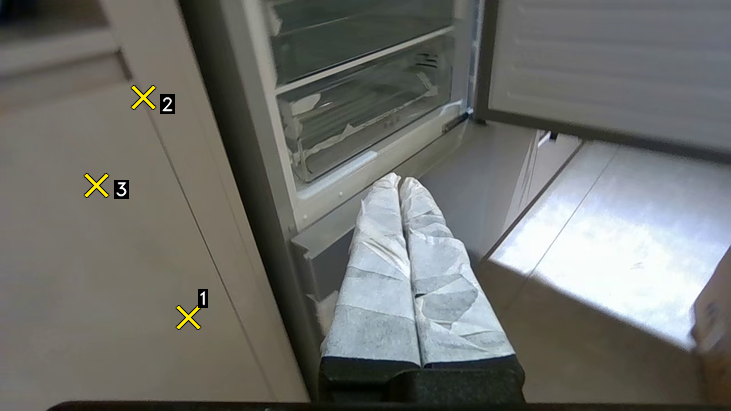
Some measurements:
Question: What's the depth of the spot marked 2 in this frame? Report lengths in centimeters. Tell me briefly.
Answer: Close to 44.3 cm.

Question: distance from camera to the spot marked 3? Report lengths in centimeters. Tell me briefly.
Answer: 49.4 cm from the camera.

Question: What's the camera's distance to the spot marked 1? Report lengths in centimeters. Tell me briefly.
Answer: 65.6 cm.

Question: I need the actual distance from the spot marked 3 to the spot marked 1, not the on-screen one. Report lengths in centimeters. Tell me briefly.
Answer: Estimated: 27.9 cm.

